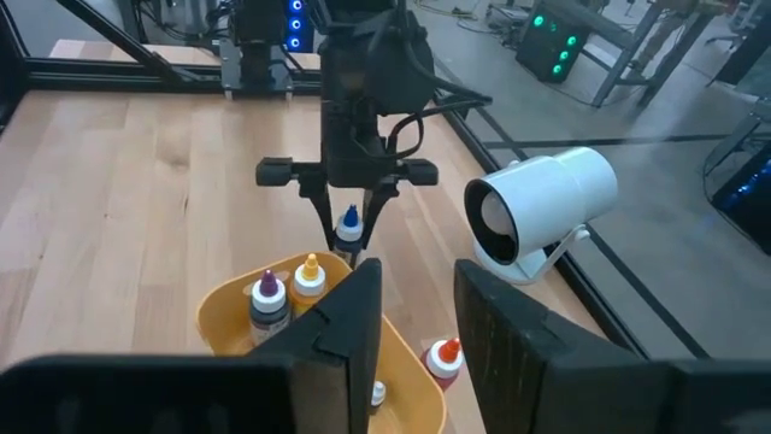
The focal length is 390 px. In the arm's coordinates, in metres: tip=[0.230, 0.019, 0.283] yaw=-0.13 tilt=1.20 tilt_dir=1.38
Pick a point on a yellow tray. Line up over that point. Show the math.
Yellow tray: at (411, 414)
Spot straight below the gripper: below the image
Gap right in the image ≈ 0.053 m
Gap up in the image ≈ 0.070 m
Image right, in the arm's axes = (cos(yaw), sin(yaw)) = (cos(-0.13), sin(-0.13)) = (0.992, -0.130)
Image up, in the arm's axes = (-sin(yaw), cos(yaw)) = (0.130, 0.992)
Move = gap right × image right + gap up × image up = 0.053 × (0.992, -0.130) + 0.070 × (0.130, 0.992) = (0.062, 0.063) m
Target = tip + move = (0.230, 0.019) + (0.062, 0.063) = (0.292, 0.082) m
Distance to move = √(0.062² + 0.063²) = 0.088 m
Lined up to begin with (within 0.02 m)? 0.088 ≥ 0.02, so no
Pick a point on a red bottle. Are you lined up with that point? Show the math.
Red bottle: at (442, 356)
Spot straight below the gripper: below the image
Gap right in the image ≈ 0.069 m
Gap up in the image ≈ 0.093 m
Image right, in the arm's axes = (cos(yaw), sin(yaw)) = (cos(-0.13), sin(-0.13)) = (0.992, -0.130)
Image up, in the arm's axes = (-sin(yaw), cos(yaw)) = (0.130, 0.992)
Move = gap right × image right + gap up × image up = 0.069 × (0.992, -0.130) + 0.093 × (0.130, 0.992) = (0.081, 0.083) m
Target = tip + move = (0.230, 0.019) + (0.081, 0.083) = (0.311, 0.102) m
Distance to move = √(0.081² + 0.083²) = 0.116 m
Lined up (within 0.02 m)? 0.116 ≥ 0.02, so no
